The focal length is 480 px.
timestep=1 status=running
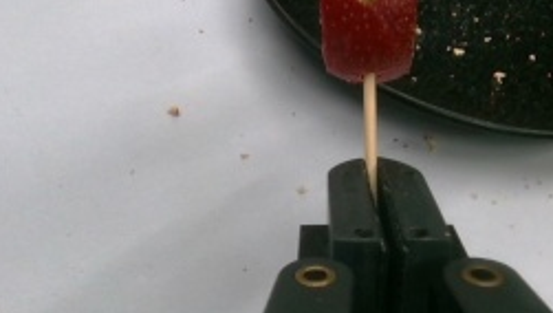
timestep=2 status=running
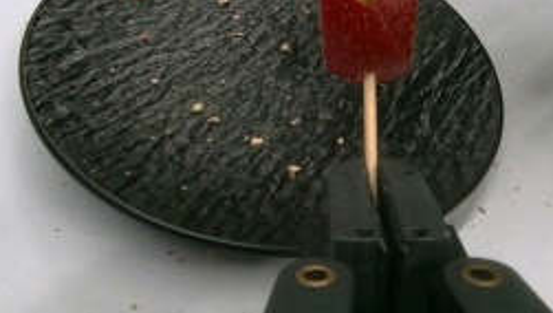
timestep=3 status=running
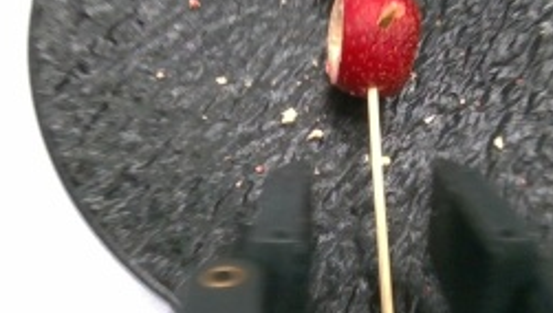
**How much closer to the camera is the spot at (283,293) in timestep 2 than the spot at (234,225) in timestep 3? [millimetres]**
56 mm.

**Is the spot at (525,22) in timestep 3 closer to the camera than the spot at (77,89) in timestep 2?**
Yes.

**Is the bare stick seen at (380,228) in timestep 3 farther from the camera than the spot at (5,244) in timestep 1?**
No.

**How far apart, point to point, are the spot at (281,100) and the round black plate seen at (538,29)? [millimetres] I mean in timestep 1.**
133 mm.

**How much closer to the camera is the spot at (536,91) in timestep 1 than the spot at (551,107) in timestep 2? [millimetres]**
63 mm.

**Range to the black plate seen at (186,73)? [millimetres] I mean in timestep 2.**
217 mm.

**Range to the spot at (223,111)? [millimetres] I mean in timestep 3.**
140 mm.

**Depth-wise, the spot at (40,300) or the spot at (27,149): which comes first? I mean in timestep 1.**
The spot at (40,300).

